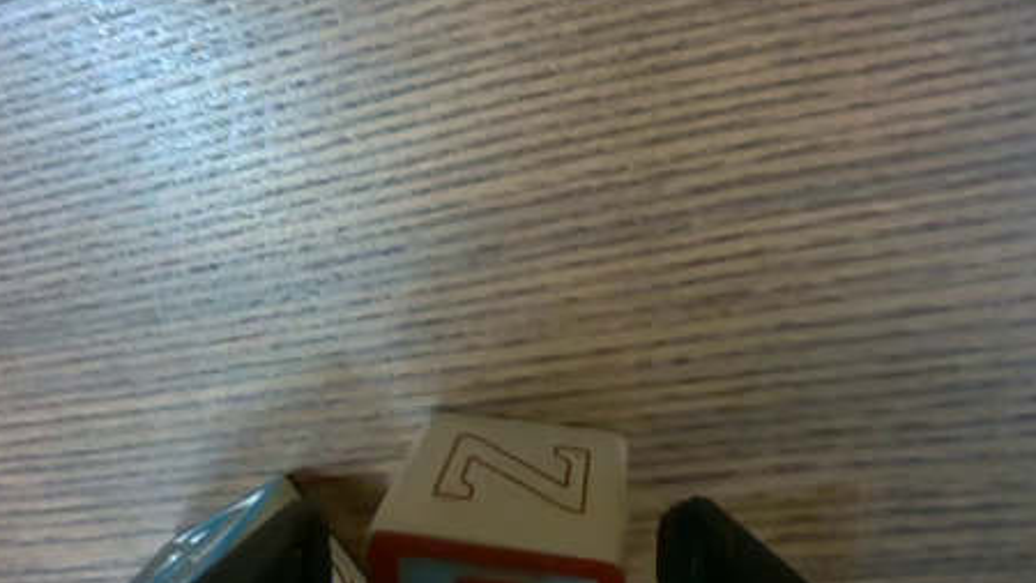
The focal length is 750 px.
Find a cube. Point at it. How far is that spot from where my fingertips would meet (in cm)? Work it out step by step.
Where the fingertips would meet: pixel (500, 539), depth ≈ 9.5 cm
Cube: pixel (496, 551), depth ≈ 8.3 cm
Forward = object depth − fingertip depth = 8.3 − 9.5 = -1.2 cm
Right of the fingertips ≈ 0.0 cm
Down from the fingertips ≈ -0.3 cm
Total distance = √(forward² + right² + down²) = √((-1.2)² + 0.0² + (-0.3)²) = 1.2 cm
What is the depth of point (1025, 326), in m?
0.097
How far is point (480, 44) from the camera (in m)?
0.099
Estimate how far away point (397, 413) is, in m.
0.116
